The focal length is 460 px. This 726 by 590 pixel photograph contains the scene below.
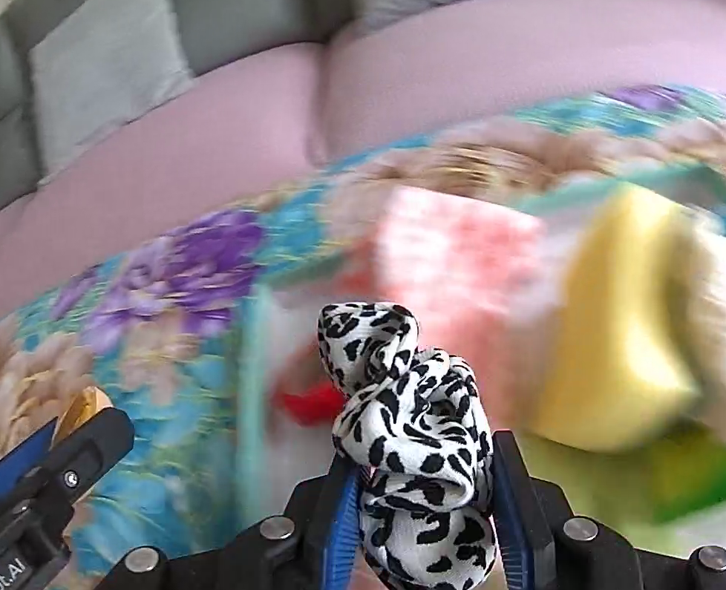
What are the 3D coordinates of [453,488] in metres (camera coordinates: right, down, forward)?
(0.020, 0.044, 0.095)

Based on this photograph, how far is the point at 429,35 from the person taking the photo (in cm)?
54.1

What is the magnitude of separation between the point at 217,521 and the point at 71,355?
0.818 ft

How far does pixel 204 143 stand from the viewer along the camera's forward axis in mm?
544

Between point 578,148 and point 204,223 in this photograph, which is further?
point 204,223

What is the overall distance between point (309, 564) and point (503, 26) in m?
0.61

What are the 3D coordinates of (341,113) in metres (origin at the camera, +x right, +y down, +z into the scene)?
(-0.029, -0.212, 0.506)

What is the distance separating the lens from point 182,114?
64.8 cm

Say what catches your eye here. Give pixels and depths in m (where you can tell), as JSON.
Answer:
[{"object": "pink checked cloth", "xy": [459, 245], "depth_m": 0.228}, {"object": "pale green tray", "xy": [255, 393], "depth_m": 0.230}, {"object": "red ring", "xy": [307, 404]}, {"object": "yellow sponge", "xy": [623, 326], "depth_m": 0.139}, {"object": "black-and-white leopard scrunchie", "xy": [415, 453], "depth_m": 0.097}]

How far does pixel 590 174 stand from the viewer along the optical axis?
0.28m

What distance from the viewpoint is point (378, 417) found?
103 mm

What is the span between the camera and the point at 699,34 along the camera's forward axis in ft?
1.27

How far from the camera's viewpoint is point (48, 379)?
1.173 feet

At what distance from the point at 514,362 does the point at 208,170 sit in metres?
0.42

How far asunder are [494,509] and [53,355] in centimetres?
44.0

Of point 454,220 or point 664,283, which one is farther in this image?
point 454,220

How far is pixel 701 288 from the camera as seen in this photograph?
4.82 inches

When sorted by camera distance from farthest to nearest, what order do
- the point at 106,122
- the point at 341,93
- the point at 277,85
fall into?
1. the point at 106,122
2. the point at 277,85
3. the point at 341,93
